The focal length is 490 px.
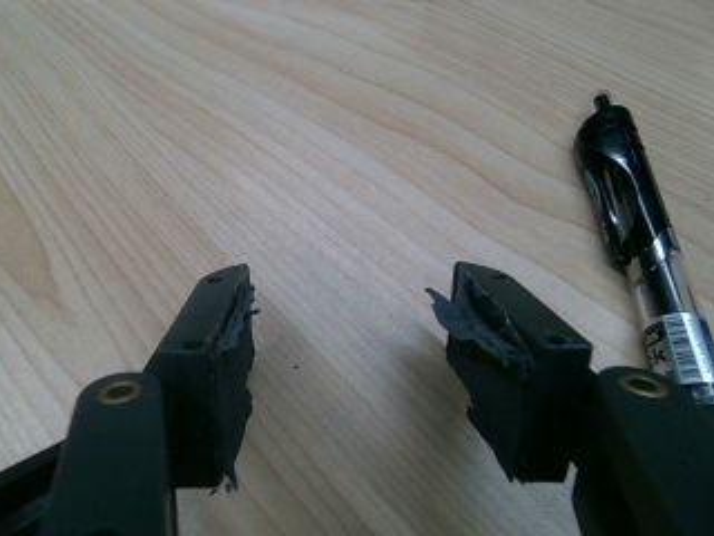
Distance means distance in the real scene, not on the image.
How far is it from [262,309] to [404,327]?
0.111 feet

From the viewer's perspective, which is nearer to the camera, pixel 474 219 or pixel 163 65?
pixel 474 219

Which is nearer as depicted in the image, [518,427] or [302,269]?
[518,427]

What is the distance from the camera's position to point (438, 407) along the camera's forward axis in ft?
0.346

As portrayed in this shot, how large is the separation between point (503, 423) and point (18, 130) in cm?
15.4

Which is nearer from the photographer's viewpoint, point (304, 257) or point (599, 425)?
point (599, 425)

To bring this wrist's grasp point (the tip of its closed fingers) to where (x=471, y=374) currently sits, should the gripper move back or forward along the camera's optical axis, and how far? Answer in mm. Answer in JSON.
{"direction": "back", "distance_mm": 28}

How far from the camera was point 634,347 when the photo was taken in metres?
0.117

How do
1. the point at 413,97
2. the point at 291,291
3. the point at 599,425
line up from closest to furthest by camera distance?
the point at 599,425
the point at 291,291
the point at 413,97

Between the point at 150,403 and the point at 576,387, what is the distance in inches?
2.22

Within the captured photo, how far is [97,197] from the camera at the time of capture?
5.00 inches

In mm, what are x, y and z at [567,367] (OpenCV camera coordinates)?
(28, 13, 67)

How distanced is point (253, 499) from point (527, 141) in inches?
4.86

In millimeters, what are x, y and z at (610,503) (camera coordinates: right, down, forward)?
(31, 29, 62)

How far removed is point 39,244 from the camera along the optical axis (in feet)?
0.387

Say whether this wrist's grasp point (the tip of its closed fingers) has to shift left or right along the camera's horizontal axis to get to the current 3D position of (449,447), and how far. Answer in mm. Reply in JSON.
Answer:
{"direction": "right", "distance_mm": 21}

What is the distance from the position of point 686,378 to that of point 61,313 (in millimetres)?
136

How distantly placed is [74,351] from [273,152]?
0.246 feet

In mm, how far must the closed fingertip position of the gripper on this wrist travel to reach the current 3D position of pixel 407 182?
43

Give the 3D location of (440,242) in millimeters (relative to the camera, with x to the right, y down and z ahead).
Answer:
(21, -7, 128)

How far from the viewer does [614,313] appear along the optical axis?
0.398ft

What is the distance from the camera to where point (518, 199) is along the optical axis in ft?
0.452

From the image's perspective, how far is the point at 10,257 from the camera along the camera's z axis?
115 mm

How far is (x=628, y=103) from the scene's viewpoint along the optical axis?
0.535 feet

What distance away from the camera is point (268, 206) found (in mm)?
130

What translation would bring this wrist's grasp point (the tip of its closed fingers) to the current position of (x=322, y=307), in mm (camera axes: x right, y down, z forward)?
(-7, 3, 3)

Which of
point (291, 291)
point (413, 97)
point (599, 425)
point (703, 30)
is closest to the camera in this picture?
point (599, 425)
